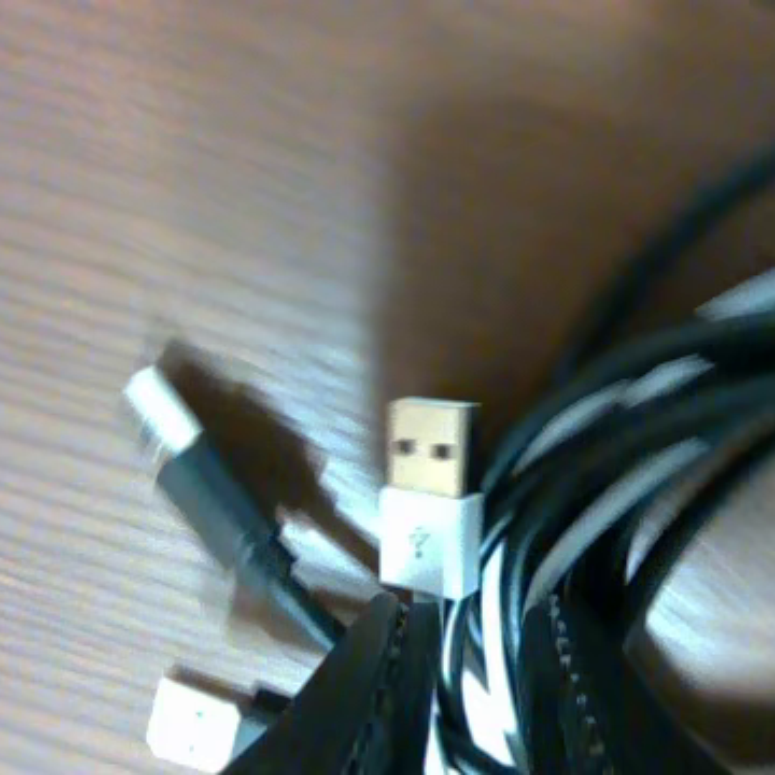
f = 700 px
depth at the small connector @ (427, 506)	9.3 cm.
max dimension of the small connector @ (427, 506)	2.6 cm.
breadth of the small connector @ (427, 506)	1.4 cm.
